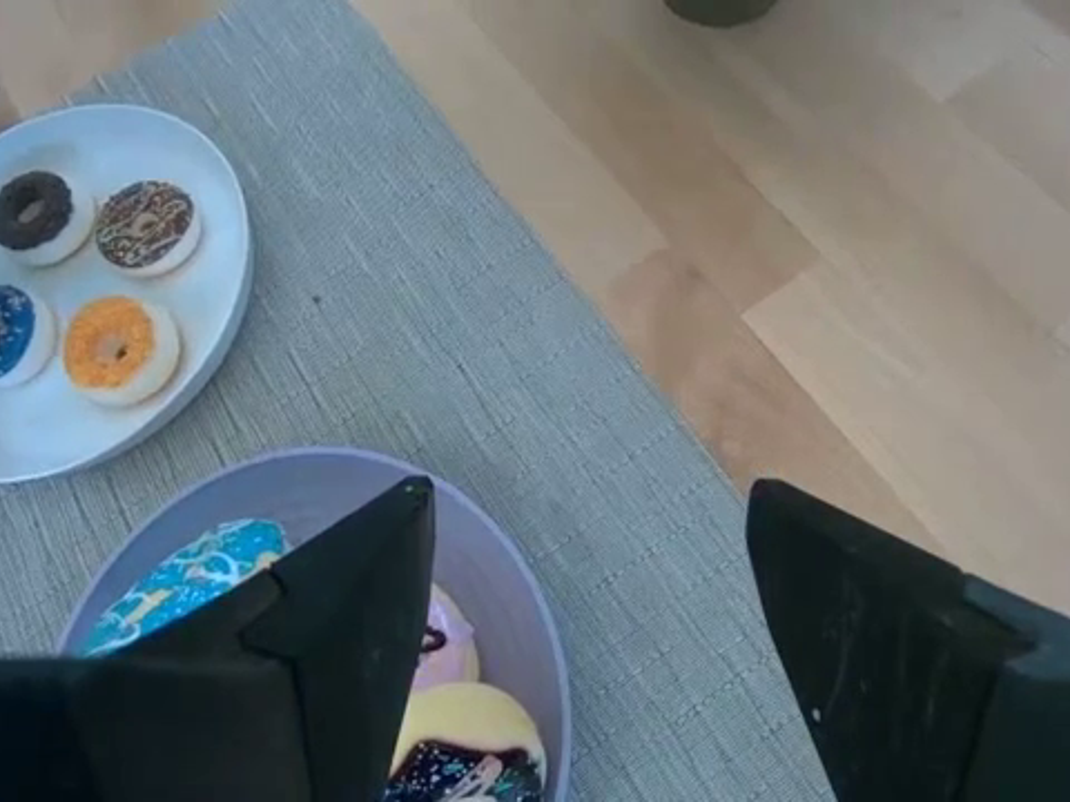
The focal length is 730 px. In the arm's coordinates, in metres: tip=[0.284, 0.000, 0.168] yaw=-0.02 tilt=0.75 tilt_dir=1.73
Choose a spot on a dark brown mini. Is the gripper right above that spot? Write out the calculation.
Dark brown mini: at (34, 212)
Spot straight below the gripper: (644, 624)
Error right in the image ≈ -0.289 m
Error up in the image ≈ 0.196 m
Image right, in the arm's axes = (cos(yaw), sin(yaw)) = (cos(-0.02), sin(-0.02)) = (1.000, -0.020)
Image up, in the arm's axes = (-sin(yaw), cos(yaw)) = (0.020, 1.000)
Move = error right × image right + error up × image up = -0.289 × (1.000, -0.020) + 0.196 × (0.020, 1.000) = (-0.285, 0.202) m
Target = tip + move = (0.284, 0.000) + (-0.285, 0.202) = (-0.001, 0.202) m
Length of the move = √((-0.285)² + 0.202²) = 0.349 m
Lined up (within 0.02 m)? 0.349 ≥ 0.02, so no
